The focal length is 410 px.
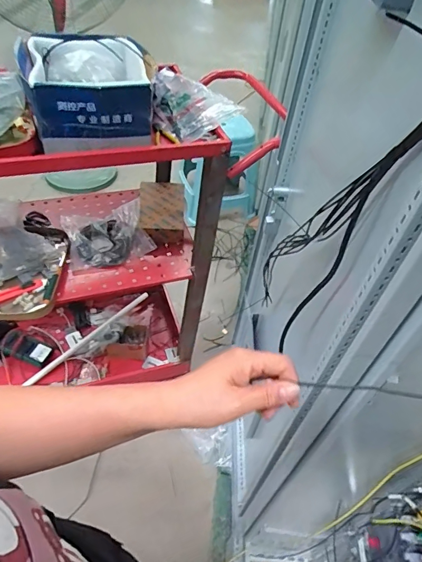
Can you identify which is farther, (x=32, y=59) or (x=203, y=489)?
(x=203, y=489)

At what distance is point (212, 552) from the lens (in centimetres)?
118.2

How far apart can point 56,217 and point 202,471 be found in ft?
2.907

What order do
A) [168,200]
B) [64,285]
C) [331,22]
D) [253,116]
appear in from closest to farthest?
[331,22], [64,285], [168,200], [253,116]

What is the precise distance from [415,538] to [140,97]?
819 millimetres

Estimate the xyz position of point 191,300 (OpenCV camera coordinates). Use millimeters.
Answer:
(-55, 57, 1186)

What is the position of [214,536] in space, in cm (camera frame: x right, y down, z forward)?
(1.0, 74.5, 120.3)

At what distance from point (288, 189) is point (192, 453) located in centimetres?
88.1

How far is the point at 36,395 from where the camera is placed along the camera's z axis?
0.384 meters

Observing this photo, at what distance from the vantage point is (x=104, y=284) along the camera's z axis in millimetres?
1010

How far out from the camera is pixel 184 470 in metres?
1.285

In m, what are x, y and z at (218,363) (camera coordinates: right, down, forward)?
(0.007, 0.078, 0.387)

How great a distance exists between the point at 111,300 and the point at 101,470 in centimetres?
57.4

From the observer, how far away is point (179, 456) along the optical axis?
1.293 meters

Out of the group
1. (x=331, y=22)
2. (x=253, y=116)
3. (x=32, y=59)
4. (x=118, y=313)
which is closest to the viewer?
(x=331, y=22)

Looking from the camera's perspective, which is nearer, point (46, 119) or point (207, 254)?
point (46, 119)

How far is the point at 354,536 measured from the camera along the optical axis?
87.8cm

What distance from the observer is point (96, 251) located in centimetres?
105.9

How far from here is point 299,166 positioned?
2.765ft

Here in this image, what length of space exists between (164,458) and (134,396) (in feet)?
3.349

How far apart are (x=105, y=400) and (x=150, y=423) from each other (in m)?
0.046

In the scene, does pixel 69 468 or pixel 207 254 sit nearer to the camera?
pixel 207 254

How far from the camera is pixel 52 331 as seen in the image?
1431 millimetres
